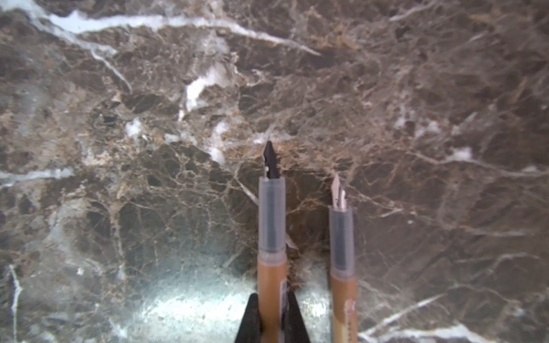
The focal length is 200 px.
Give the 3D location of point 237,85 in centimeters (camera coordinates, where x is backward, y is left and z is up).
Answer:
(-9.7, 1.8, 3.9)

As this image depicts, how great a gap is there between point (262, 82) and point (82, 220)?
117mm

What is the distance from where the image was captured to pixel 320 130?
0.098 metres

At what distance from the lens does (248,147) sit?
0.099 m

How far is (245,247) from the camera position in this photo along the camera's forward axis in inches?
4.08

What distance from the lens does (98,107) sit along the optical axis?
99 mm

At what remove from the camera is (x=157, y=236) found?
0.342ft

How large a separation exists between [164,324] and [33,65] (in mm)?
144

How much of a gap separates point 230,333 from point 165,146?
0.100 m

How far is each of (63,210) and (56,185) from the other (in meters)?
0.013

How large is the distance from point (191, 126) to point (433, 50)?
0.389 feet

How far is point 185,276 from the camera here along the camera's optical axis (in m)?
0.106

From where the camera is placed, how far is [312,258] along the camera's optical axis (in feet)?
0.339

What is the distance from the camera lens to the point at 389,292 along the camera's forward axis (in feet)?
0.340

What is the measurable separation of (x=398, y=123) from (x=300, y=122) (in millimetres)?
46

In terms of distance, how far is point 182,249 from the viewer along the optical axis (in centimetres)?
10.5

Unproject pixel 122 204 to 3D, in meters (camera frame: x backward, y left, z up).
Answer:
(-0.103, 0.080, -0.016)

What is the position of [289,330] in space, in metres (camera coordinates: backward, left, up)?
(-0.067, -0.005, -0.050)
